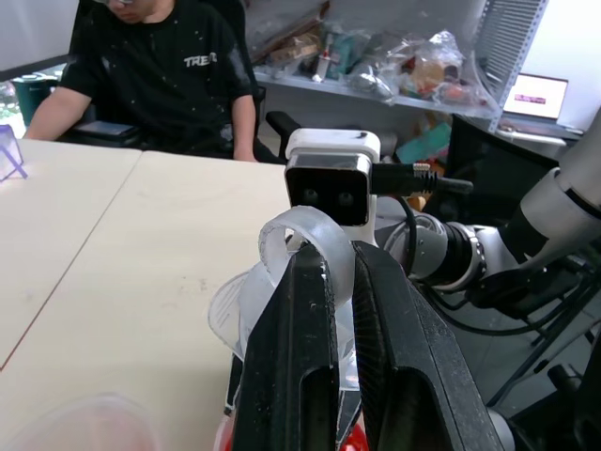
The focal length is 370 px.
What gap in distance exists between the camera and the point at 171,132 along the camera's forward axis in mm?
997

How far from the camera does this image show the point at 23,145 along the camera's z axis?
0.59m

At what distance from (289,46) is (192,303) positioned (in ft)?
4.22

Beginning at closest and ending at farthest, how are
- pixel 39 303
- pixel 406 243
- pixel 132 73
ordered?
pixel 406 243 < pixel 39 303 < pixel 132 73

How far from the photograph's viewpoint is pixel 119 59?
954 mm

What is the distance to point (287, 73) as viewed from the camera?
1.44 meters

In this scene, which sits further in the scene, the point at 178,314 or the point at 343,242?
the point at 178,314

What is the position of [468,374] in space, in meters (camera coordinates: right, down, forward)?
(0.028, 0.024, 0.060)

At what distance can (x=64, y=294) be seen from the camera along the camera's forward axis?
0.36 m

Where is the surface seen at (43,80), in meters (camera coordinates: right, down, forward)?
(-0.861, -0.495, 1.238)

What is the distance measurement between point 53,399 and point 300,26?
145.2 cm

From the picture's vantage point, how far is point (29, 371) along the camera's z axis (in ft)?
0.95

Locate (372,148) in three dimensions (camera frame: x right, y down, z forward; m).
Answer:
(0.034, -0.036, 0.172)

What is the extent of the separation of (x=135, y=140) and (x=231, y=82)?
1.055 feet

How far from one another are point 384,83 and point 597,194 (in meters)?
1.24

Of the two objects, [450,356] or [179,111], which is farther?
[179,111]

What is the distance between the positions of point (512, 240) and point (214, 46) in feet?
3.14

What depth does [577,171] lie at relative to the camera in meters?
0.29

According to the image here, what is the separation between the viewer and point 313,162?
0.17m

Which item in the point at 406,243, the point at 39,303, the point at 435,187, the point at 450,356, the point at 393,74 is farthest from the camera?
the point at 393,74

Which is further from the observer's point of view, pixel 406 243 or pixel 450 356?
pixel 406 243

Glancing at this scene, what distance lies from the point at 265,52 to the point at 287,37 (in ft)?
0.34

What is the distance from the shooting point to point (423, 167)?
180 millimetres
